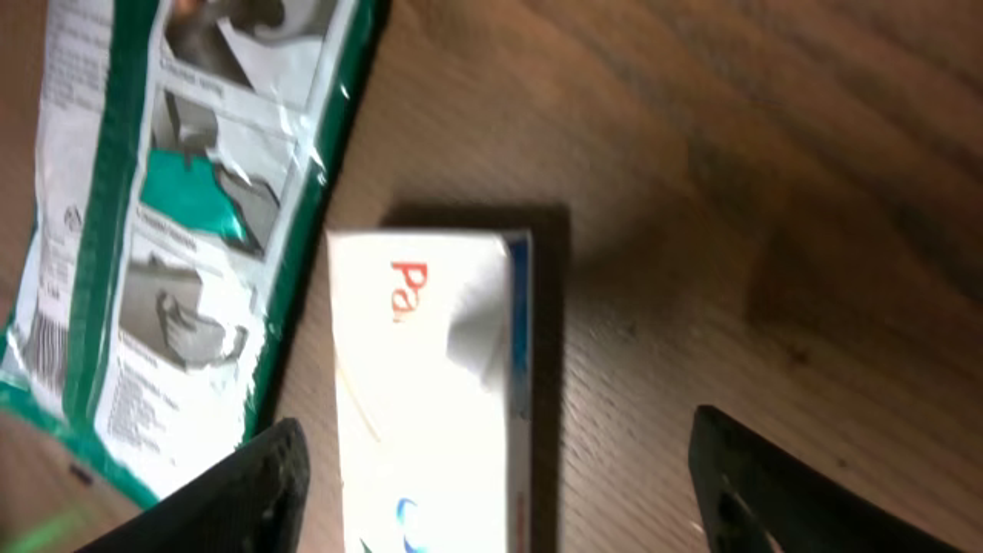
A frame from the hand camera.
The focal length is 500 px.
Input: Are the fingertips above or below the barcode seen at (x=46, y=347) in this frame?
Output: The fingertips appear below the barcode seen at (x=46, y=347) in the frame.
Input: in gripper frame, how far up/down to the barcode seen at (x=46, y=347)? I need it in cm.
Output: The TCP, moving up or down in the end effector's frame to center on the barcode seen at (x=46, y=347), needs to go 4 centimetres down.
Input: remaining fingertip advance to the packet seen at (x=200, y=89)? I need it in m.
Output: About 0.08 metres along the axis.
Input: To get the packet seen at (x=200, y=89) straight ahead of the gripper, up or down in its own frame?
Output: In the tool frame, pointing straight at the packet seen at (x=200, y=89) requires the gripper to move up.
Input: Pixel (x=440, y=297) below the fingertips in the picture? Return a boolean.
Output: False.
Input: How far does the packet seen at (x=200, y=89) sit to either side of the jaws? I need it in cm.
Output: Roughly 9 centimetres left for the packet seen at (x=200, y=89).
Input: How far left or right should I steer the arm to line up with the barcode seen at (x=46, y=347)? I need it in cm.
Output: Looks like 17 centimetres left.
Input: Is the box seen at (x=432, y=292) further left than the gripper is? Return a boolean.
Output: True
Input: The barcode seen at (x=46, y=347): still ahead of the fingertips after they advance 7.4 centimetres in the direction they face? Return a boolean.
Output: True
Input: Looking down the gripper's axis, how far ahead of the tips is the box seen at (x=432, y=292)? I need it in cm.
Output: 3 centimetres more.
